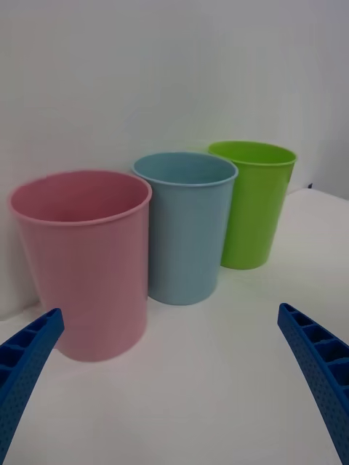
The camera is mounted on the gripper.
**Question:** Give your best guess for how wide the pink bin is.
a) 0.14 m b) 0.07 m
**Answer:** a) 0.14 m

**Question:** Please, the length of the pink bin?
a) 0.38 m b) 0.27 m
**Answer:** b) 0.27 m

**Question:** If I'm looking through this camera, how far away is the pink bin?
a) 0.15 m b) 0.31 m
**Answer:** b) 0.31 m

